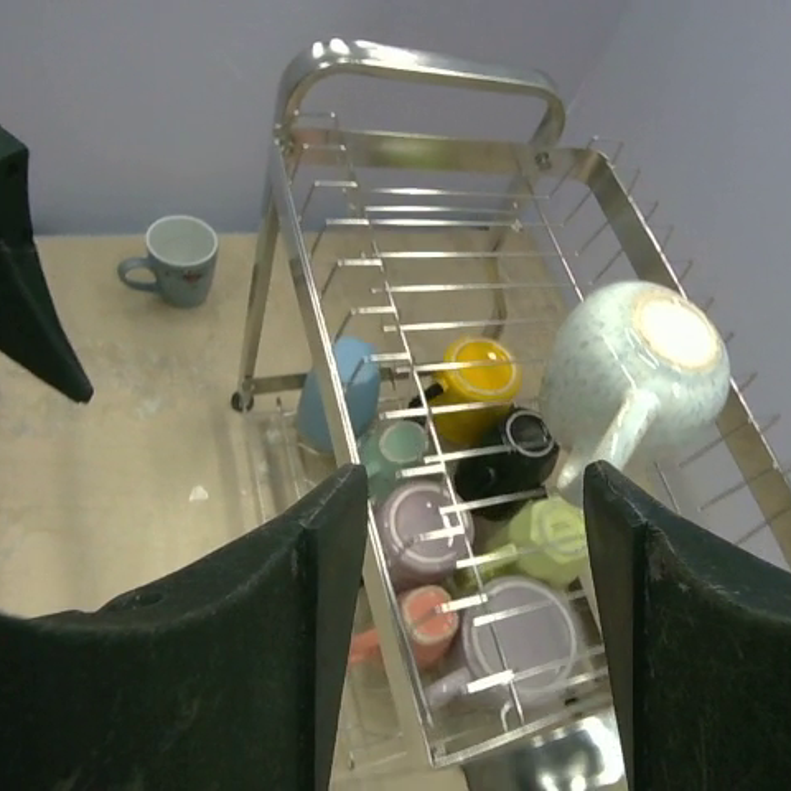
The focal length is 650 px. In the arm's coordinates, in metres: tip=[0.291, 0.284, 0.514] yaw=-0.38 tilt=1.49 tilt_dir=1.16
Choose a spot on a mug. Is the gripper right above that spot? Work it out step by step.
Mug: pixel (636, 378)
Going straight down, the gripper lands at: (279, 737)
Error right in the picture ≈ 0.113 m
Error up in the picture ≈ 0.114 m
Picture right, in the arm's axes = (cos(yaw), sin(yaw)) = (cos(-0.38), sin(-0.38)) = (0.929, -0.371)
Picture up, in the arm's axes = (-sin(yaw), cos(yaw)) = (0.371, 0.929)
Move = error right · picture right + error up · picture up = 0.113 · (0.929, -0.371) + 0.114 · (0.371, 0.929) = (0.147, 0.064) m
Target = tip + move = (0.291, 0.284) + (0.147, 0.064) = (0.438, 0.348) m
Length of the move = √(0.147² + 0.064²) = 0.160 m
Lined up (within 0.02 m)? 0.160 ≥ 0.02, so no
